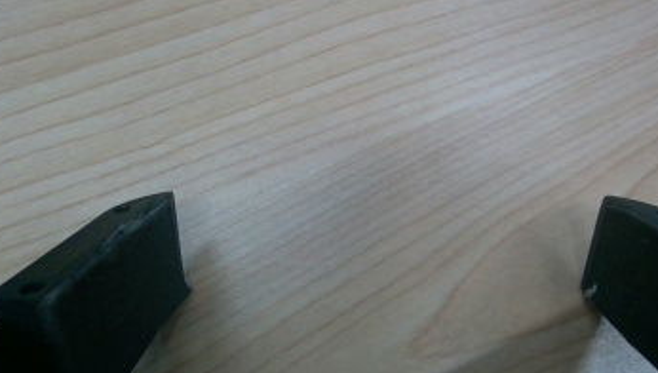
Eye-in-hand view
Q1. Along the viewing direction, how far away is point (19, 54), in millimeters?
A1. Approximately 128 mm.

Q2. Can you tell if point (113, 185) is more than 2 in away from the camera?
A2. Yes.

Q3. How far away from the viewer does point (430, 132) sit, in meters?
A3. Approximately 0.112 m.

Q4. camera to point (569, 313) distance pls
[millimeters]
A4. Approximately 91 mm.

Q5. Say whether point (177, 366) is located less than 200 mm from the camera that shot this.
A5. Yes.

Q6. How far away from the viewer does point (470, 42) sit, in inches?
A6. Approximately 4.9 in.

